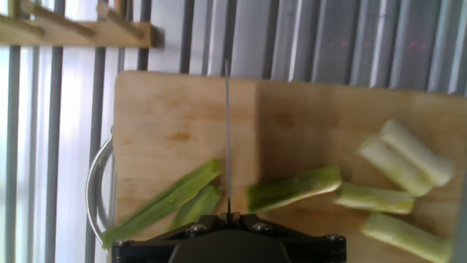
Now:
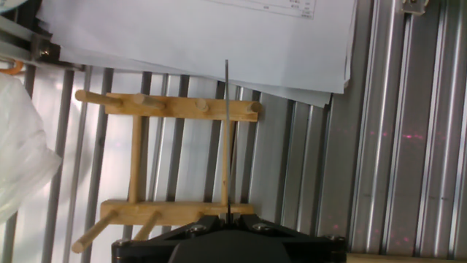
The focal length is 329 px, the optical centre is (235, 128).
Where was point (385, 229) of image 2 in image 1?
[313, 54]
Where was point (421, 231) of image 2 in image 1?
[357, 55]
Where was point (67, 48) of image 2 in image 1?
out of view
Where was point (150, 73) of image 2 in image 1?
out of view
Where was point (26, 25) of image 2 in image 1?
out of view
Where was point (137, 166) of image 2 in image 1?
out of view
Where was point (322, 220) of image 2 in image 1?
[238, 45]
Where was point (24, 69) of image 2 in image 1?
out of view
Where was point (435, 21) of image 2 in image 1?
out of view
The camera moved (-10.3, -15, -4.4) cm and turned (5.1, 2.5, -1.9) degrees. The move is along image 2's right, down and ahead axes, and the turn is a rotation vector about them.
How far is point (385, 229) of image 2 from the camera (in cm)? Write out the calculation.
Same point in image 1: (313, 54)
Lens distortion: small
Corrected for the turn = (313, 54) rotated by (-5.1, -2.5, 1.9) degrees = (299, 87)
Disparity in y = 87 - 229 = -142 px
Pixels from centre = 87 - 128 = -41 px
Depth = (focal length * move down - pixels from centre * move ahead) / disparity = (329 * (-15) - (-41) * (-4.4)) / (-142) = (-4935 - 180.4) / (-142) = -5115.4 / (-142) = 36.0 cm
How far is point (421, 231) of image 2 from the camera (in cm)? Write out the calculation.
Same point in image 1: (357, 55)
Lens distortion: small
Corrected for the turn = (357, 55) rotated by (-5.1, -2.5, 1.9) degrees = (341, 90)
Disparity in y = 90 - 231 = -141 px
Pixels from centre = 90 - 128 = -38 px
Depth = (focal length * move down - pixels from centre * move ahead) / disparity = (329 * (-15) - (-38) * (-4.4)) / (-141) = (-4935 - 167.2) / (-141) = -5102.2 / (-141) = 36.2 cm
